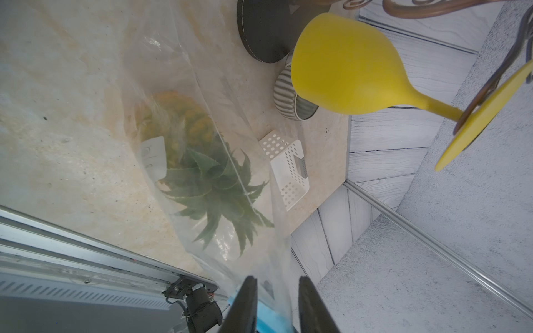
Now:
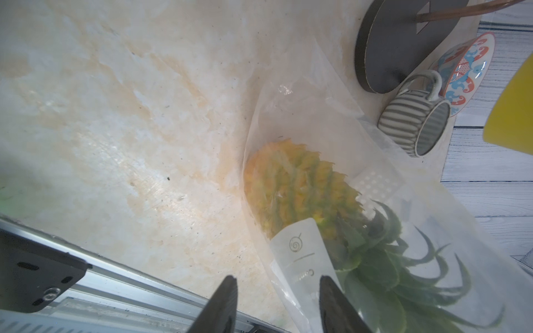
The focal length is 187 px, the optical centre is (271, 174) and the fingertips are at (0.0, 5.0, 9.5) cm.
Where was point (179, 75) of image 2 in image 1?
[38, 12]
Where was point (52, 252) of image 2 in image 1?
out of view
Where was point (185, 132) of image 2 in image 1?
[56, 72]
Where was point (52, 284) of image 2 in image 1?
out of view
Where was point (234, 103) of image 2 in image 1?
[112, 50]
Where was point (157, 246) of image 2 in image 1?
[45, 188]
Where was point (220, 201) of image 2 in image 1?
[114, 148]
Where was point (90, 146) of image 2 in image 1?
out of view
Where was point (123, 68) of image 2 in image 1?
out of view
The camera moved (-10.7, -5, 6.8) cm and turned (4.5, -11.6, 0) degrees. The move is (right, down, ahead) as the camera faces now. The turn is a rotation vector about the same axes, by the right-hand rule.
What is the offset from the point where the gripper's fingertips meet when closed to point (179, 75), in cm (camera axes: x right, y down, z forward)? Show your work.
In image 1: (38, 12)
Lens distortion: small
Corrected for the turn = (38, 12) rotated by (-4.5, 11.6, 0) degrees = (125, 62)
Disparity in x = 125 - 179 = -54 px
Pixels from centre = 125 - 271 = -146 px
Depth = (focal length * move right - pixels from centre * move ahead) / disparity = (187 * (-10.7) - (-146) * 6.8) / (-54) = (-2000.9 - (-992.8)) / (-54) = -1008.1 / (-54) = 18.7 cm
Right of the camera ~ -9.2 cm
Down from the camera ~ -9.3 cm
Offset = (right, down, depth) - fingertips = (-9.2, -9.3, 18.7) - (0.0, 5.0, 9.5) = (-9.2, -14.3, 9.2) cm
Would the fingertips close on that exact spot? no
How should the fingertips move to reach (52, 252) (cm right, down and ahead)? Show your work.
In image 1: out of view, so can't triangulate
Depth by eye ~ 19.2 cm
Right of the camera ~ -22.7 cm
Down from the camera ~ 7.5 cm
Offset = (right, down, depth) - fingertips = (-22.7, 7.5, 19.2) - (0.0, 5.0, 9.5) = (-22.7, 2.5, 9.7) cm
Would the fingertips close on that exact spot? no
